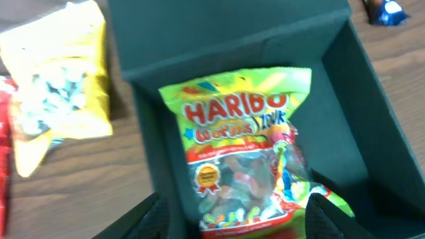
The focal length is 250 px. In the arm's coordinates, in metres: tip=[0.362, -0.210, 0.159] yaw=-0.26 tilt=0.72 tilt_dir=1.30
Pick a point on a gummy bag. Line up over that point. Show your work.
Gummy bag: at (241, 163)
Going straight down, the gripper lands at: (232, 193)
Error right in the picture ≈ 0.009 m
Error up in the picture ≈ 0.027 m
Picture right, in the arm's axes = (cos(yaw), sin(yaw)) = (cos(-0.26), sin(-0.26)) = (0.966, -0.257)
Picture up, in the arm's axes = (-sin(yaw), cos(yaw)) = (0.257, 0.966)
Move = error right · picture right + error up · picture up = 0.009 · (0.966, -0.257) + 0.027 · (0.257, 0.966) = (0.016, 0.024) m
Goal = tip + move = (0.362, -0.210) + (0.016, 0.024) = (0.378, -0.186) m
Distance to move = √(0.016² + 0.024²) = 0.029 m
Lined up already (within 0.02 m)? 0.029 ≥ 0.02, so no
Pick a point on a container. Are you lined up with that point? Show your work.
Container: at (373, 132)
Going straight down, the gripper lands at: (232, 193)
Error right in the picture ≈ 0.128 m
Error up in the picture ≈ 0.054 m
Picture right, in the arm's axes = (cos(yaw), sin(yaw)) = (cos(-0.26), sin(-0.26)) = (0.966, -0.257)
Picture up, in the arm's axes = (-sin(yaw), cos(yaw)) = (0.257, 0.966)
Move = error right · picture right + error up · picture up = 0.128 · (0.966, -0.257) + 0.054 · (0.257, 0.966) = (0.138, 0.019) m
Goal = tip + move = (0.362, -0.210) + (0.138, 0.019) = (0.500, -0.191) m
Distance to move = √(0.138² + 0.019²) = 0.139 m
Lined up (within 0.02 m)? 0.139 ≥ 0.02, so no
